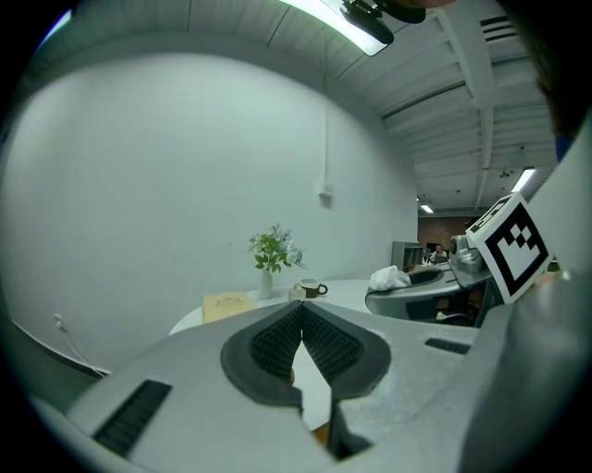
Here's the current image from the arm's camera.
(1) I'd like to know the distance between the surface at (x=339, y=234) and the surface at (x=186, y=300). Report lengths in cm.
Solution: 95.0 cm
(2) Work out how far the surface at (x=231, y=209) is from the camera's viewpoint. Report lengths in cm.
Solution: 60.6 cm
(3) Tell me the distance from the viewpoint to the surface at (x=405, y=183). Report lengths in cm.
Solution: 160.7 cm
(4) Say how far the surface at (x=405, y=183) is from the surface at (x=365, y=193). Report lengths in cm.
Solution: 113.0 cm
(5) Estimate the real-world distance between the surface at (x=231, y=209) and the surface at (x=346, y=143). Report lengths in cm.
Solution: 100.0 cm
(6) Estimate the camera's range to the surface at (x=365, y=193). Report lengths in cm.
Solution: 108.9 cm
